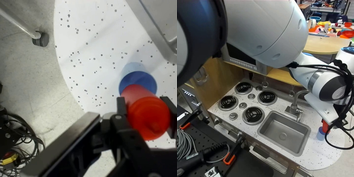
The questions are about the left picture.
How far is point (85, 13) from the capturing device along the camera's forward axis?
257 mm

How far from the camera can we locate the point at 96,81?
28.8cm

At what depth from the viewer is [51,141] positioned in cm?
104.8

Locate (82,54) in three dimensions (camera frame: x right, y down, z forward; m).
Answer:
(-0.009, -0.052, 0.278)

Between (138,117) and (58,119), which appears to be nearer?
(138,117)

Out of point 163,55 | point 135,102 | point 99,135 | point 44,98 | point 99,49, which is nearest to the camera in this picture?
point 99,135

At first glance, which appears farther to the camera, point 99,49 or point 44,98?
point 44,98

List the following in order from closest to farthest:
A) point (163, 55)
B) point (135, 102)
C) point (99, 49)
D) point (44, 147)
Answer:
point (135, 102)
point (163, 55)
point (99, 49)
point (44, 147)

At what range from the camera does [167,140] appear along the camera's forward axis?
0.956ft

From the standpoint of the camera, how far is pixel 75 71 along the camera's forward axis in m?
0.29

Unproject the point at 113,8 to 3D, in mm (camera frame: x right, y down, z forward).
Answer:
(35, -111, 246)

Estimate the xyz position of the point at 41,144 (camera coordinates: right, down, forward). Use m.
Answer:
(-0.260, 0.313, 1.061)

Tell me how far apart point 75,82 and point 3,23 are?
72.4cm

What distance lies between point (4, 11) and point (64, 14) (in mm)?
542

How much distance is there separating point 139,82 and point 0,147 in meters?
0.89

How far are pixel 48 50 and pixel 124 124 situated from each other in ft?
2.63

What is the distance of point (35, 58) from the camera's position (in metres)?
0.89

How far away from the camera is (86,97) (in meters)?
0.30

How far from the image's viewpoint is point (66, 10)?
0.26m

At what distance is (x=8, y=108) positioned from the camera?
1.02 m

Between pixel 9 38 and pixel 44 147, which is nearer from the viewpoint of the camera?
pixel 9 38

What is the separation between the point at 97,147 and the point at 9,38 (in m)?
0.88

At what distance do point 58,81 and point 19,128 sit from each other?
35.9 centimetres
